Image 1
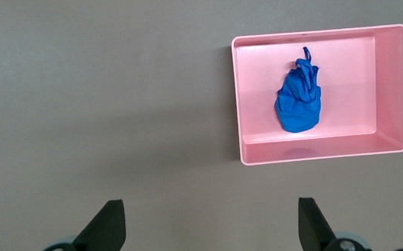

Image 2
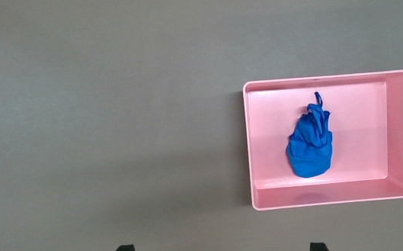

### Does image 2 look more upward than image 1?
yes

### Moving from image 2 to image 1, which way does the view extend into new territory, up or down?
down

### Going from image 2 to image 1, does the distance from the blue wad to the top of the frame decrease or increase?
decrease

